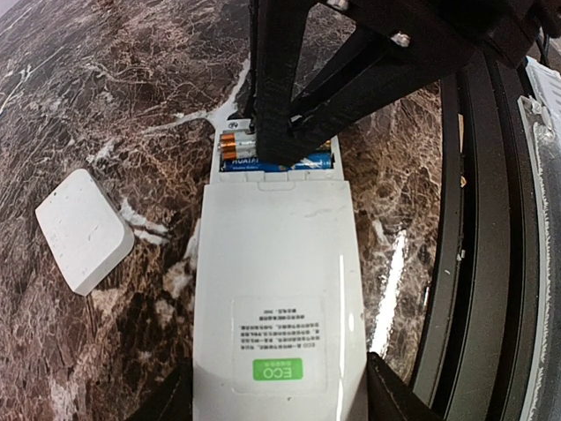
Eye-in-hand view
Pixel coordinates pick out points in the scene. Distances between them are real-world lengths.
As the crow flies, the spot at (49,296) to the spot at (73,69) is 17.7 cm.
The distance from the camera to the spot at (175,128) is 14.5 cm.
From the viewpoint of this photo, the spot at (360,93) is 8.8 cm away.
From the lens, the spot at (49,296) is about 10.9 cm away.
